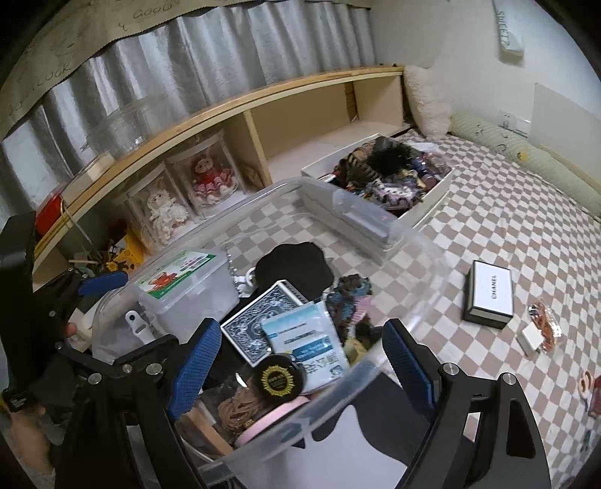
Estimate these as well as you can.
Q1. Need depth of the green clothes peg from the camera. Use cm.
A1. not visible

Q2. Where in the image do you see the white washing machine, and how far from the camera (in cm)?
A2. not in this picture

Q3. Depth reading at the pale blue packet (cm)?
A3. 21.1

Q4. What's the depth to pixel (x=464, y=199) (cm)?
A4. 52.3

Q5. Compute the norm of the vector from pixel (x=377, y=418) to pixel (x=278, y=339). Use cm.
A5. 20.3

